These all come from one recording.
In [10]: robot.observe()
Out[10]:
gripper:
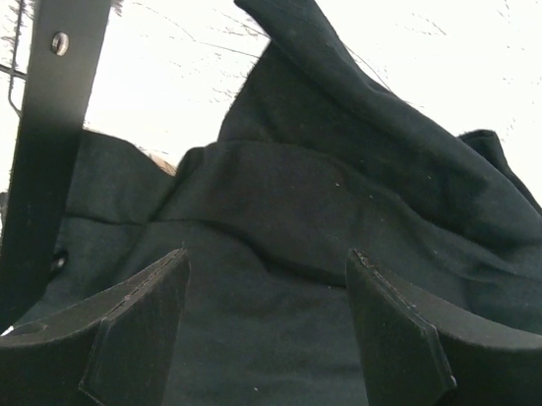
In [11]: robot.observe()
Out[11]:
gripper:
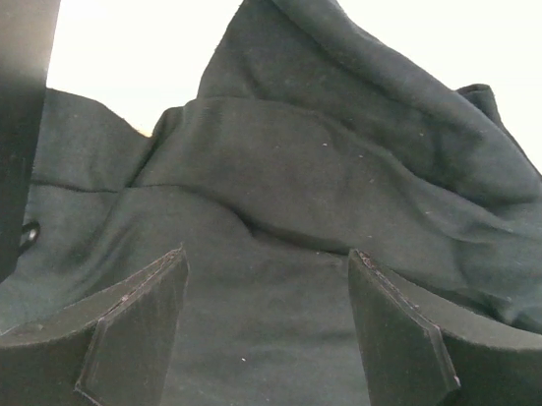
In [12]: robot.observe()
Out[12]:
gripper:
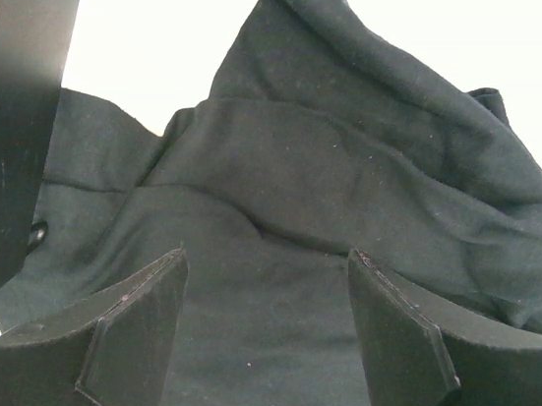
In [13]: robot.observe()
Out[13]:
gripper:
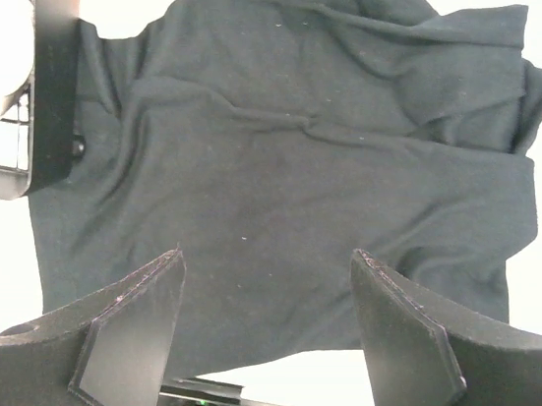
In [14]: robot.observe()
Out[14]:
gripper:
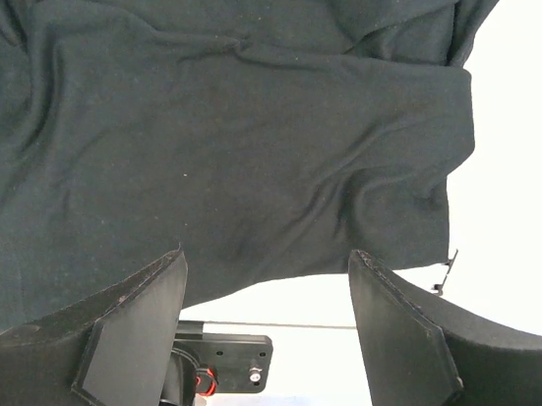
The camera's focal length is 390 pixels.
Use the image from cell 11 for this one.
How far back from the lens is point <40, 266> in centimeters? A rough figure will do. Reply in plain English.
The distance from the camera to point <40, 266> is 22cm.

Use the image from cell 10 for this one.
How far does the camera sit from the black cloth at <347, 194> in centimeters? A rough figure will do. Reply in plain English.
The z-distance from the camera to the black cloth at <347, 194> is 20cm.

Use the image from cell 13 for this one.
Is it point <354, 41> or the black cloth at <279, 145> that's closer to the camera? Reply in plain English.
Of the two, point <354, 41> and the black cloth at <279, 145>, the one nearest the camera is point <354, 41>.

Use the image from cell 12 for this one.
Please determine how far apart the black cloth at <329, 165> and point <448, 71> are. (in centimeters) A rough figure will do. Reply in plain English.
The estimated distance from point <448, 71> to the black cloth at <329, 165> is 7cm.

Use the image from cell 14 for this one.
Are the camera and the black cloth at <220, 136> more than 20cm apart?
yes

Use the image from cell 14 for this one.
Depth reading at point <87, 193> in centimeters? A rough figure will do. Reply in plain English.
The distance between the lens and point <87, 193> is 26cm.

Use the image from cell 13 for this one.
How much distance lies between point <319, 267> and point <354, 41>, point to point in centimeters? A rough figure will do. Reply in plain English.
The 3D distance between point <319, 267> and point <354, 41> comes to 15cm.

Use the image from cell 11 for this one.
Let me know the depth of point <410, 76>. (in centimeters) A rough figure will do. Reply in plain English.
As far as I can tell, point <410, 76> is 15cm from the camera.

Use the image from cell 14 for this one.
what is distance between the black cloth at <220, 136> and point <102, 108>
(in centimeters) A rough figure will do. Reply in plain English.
Measured in 3D, the distance from the black cloth at <220, 136> to point <102, 108> is 8cm.

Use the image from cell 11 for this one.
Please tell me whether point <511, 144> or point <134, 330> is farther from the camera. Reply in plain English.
Between point <511, 144> and point <134, 330>, the object deeper in the scene is point <511, 144>.

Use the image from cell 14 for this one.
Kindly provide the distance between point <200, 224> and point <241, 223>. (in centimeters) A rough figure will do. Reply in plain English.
The vector from point <200, 224> to point <241, 223> has a length of 3cm.

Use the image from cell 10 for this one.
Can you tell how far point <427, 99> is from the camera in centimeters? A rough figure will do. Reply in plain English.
The distance between the lens and point <427, 99> is 19cm.

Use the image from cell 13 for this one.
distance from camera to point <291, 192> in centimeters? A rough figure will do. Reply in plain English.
The picture puts point <291, 192> at a depth of 27cm.

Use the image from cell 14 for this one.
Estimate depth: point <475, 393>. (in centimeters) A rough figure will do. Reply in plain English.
The depth of point <475, 393> is 6cm.

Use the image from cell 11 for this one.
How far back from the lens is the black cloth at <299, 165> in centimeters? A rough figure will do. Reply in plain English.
Relative to the camera, the black cloth at <299, 165> sits at a depth of 19cm.

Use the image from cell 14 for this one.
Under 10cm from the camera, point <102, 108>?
no

